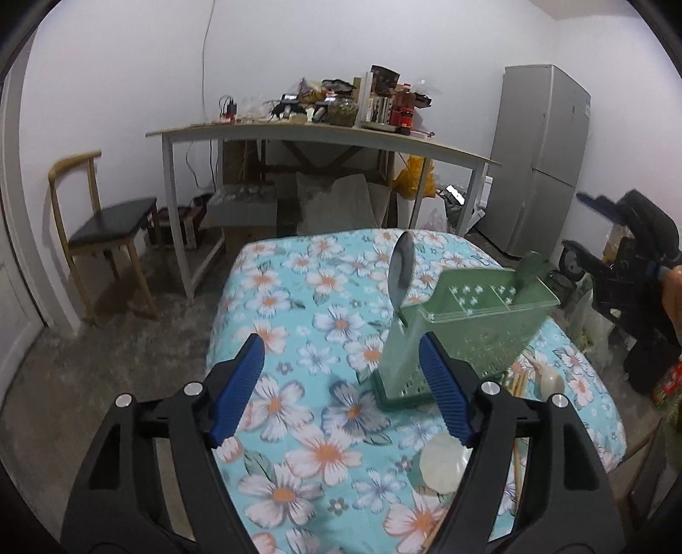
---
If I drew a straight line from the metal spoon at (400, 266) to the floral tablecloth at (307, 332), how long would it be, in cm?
17.2 cm.
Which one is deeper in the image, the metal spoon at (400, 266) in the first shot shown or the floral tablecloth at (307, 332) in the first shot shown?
The floral tablecloth.
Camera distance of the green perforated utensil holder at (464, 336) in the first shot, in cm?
19.7 cm.
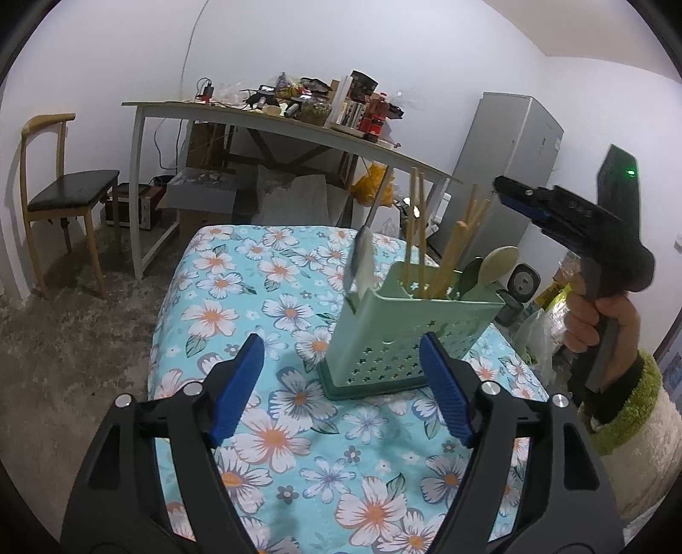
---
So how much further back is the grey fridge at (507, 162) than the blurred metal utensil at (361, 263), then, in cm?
134.6 cm.
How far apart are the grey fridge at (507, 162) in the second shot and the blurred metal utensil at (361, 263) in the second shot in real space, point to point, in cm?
199.2 cm.
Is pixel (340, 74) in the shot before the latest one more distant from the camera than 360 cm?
No.
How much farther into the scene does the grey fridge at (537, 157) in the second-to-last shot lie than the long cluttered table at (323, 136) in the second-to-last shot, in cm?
64.7 cm.
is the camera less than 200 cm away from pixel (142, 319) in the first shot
Yes.
